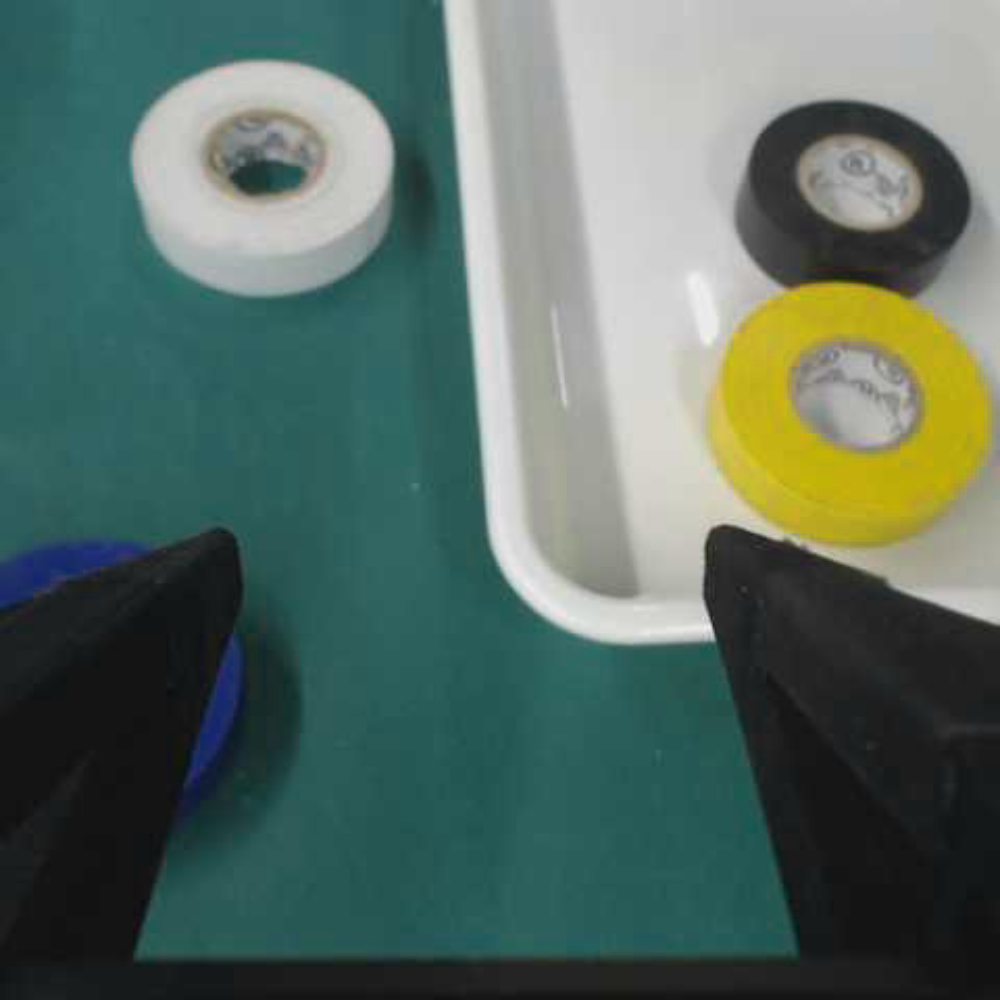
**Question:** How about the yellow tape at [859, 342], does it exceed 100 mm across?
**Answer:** no

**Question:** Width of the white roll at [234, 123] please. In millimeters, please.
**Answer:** about 74 mm

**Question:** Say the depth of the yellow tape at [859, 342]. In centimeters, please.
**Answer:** about 37.6 cm

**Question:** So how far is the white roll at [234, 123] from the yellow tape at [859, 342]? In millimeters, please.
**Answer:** about 194 mm

